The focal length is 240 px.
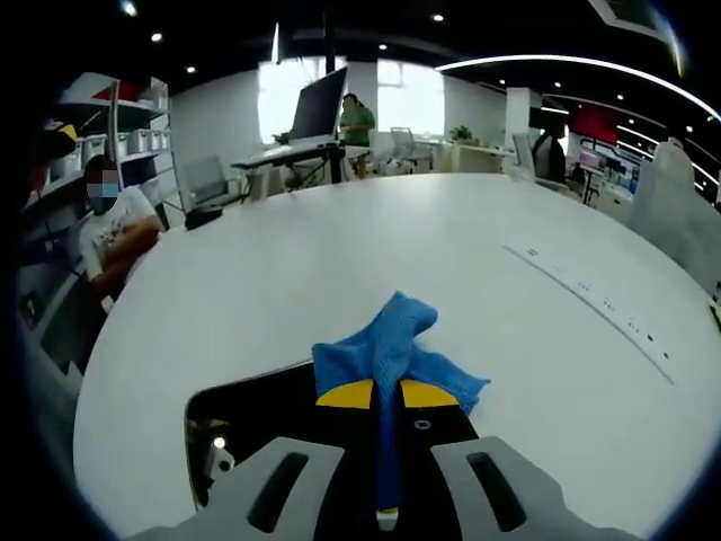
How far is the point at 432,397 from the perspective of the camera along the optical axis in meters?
0.085

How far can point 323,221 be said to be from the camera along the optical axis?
1.189 ft

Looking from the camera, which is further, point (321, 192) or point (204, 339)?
point (321, 192)

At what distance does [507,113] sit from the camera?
423.8 centimetres

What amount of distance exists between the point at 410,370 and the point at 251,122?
14.819 feet

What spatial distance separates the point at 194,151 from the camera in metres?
2.786

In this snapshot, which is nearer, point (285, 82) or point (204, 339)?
point (204, 339)

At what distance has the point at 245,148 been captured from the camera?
3.202 metres

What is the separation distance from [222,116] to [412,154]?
3.477 m

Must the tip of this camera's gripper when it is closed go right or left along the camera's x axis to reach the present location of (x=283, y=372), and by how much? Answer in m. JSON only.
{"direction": "left", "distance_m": 0.071}

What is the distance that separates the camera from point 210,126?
2.721 meters

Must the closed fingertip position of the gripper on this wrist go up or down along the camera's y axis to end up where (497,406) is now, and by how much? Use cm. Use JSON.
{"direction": "down", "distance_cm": 2.2}

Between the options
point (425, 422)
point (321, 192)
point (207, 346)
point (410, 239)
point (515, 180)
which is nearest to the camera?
point (425, 422)

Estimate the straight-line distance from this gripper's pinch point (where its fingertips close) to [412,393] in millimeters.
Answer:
40

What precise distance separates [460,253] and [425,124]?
5.230 metres

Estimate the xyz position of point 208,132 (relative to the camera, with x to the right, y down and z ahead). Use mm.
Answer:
(-2893, -2505, 2760)

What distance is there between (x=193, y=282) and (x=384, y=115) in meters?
4.954

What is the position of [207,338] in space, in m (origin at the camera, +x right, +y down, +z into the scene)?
(-0.145, 0.053, 0.162)

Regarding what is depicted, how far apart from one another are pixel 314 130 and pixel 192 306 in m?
0.639

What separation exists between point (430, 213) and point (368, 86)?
485.6 cm

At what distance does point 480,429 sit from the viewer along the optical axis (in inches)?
4.09

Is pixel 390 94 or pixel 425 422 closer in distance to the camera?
pixel 425 422

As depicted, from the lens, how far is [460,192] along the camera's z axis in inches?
20.19

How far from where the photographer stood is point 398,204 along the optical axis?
42.2cm

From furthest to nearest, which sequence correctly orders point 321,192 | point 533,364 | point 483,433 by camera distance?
point 321,192 → point 533,364 → point 483,433

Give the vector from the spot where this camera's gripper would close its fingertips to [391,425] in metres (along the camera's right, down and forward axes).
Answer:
(-0.005, 0.007, -0.042)

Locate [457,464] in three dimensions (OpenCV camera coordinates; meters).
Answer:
(0.022, 0.050, 0.046)
